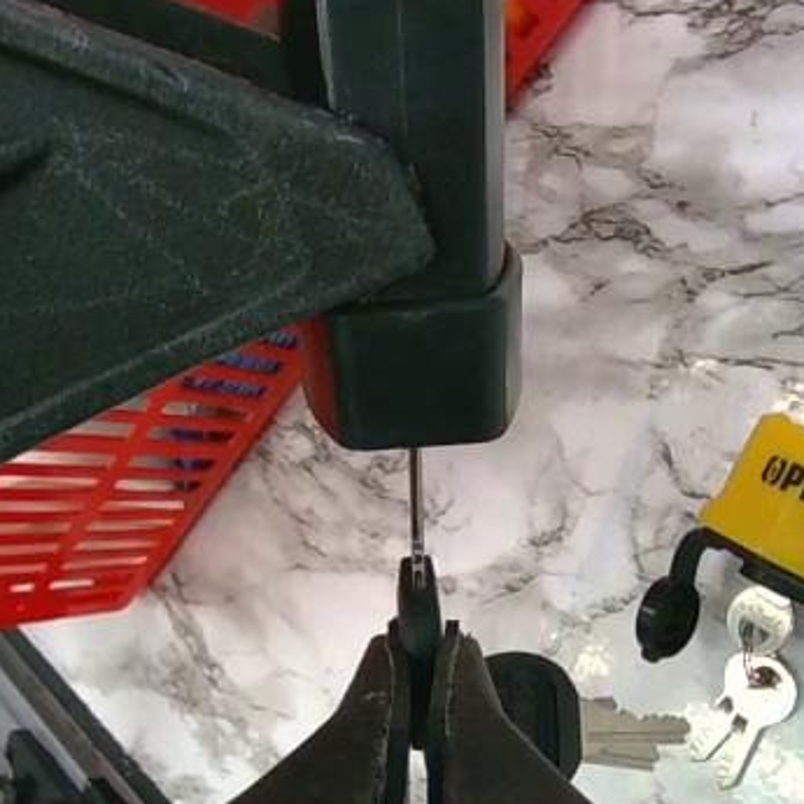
1. Within the frame, could more equal-width items be lined up side by side to the left of the key seen at column 760, row 616 than to its right?
yes
2. Would lifting the key seen at column 760, row 616 straight up in the picture leave it on the right side of the image?
yes
